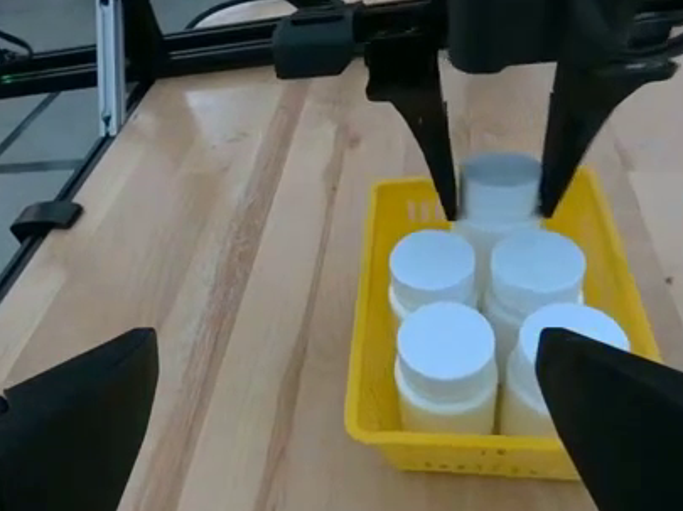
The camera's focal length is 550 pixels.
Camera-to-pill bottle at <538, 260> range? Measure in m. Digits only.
0.220

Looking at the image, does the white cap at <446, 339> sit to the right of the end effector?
Yes

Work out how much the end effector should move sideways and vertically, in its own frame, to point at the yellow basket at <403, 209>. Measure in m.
right 0.051, down 0.026

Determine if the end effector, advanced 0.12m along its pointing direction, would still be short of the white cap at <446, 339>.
No

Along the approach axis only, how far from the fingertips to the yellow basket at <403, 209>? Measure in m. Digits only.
0.194

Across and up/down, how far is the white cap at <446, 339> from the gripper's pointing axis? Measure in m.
right 0.047, down 0.045

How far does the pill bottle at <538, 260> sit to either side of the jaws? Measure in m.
right 0.089

